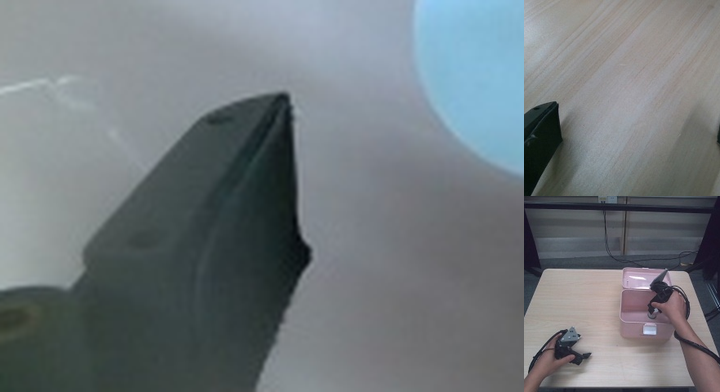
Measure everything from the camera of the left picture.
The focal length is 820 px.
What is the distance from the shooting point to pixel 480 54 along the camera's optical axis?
0.10 meters

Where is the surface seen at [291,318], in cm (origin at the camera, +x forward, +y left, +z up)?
(18.5, -0.7, -2.6)

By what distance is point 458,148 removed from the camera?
0.537 feet

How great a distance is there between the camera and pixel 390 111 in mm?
166

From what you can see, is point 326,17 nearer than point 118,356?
No

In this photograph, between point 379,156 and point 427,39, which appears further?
point 379,156

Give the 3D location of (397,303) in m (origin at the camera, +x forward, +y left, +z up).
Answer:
(0.177, -0.029, -0.023)

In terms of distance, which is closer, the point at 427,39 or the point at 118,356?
the point at 118,356

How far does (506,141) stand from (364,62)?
0.06m

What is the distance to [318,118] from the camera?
17.1cm

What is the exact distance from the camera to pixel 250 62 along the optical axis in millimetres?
172

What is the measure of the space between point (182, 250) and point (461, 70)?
51mm

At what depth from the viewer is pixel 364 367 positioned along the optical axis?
0.601 feet

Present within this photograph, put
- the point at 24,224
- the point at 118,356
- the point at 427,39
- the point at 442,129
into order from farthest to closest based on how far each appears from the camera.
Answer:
the point at 24,224
the point at 442,129
the point at 427,39
the point at 118,356

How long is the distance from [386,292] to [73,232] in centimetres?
6.9

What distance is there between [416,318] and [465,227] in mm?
23

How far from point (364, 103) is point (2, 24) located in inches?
3.05

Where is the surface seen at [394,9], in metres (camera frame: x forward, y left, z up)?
(0.160, -0.026, 0.037)

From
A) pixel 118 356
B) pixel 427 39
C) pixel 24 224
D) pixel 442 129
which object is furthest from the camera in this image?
pixel 24 224

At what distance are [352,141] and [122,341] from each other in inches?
4.04

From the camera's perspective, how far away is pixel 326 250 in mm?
178

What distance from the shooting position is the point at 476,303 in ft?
0.56

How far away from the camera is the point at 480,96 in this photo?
106 mm
